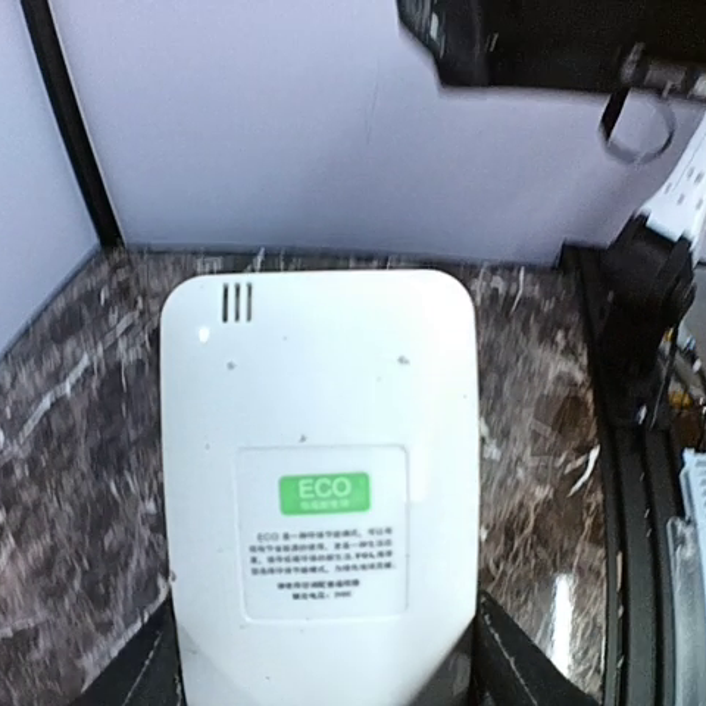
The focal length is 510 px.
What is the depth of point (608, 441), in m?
0.397
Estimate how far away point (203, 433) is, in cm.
8.1
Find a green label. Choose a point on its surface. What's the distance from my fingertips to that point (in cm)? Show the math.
Where the fingertips would meet: pixel (327, 621), depth: about 9.2 cm
Green label: pixel (339, 491), depth: about 8.0 cm
Forward = object depth - fingertip depth = 8.0 - 9.2 = -1.2 cm
Right of the fingertips: about 0.1 cm
Down from the fingertips: about -3.2 cm
Straight-line distance = sqrt(forward^2 + right^2 + down^2) = sqrt((-1.2)^2 + 0.1^2 + (-3.2)^2) = 3.4 cm
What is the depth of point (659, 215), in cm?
36.2
